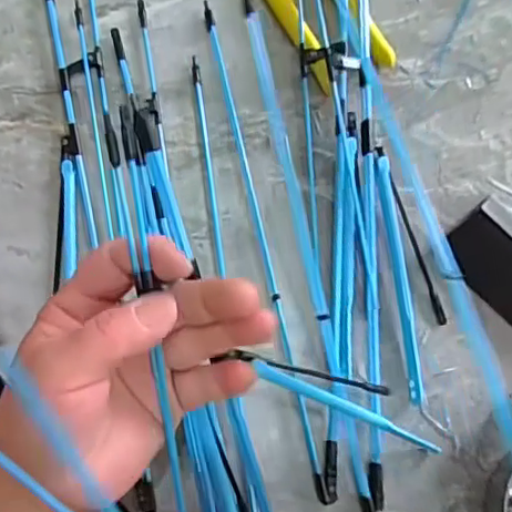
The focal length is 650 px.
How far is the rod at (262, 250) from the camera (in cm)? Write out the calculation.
Edges: (204, 3), (324, 504)
Physical size ≈ 30.4 cm
Apparent size = √((324 − 204)² + (504 − 3)²) = 515 px
Depth = focal length × physical size ÷ apparent size = 650 × 30.4 ÷ 515 = 38.4 cm
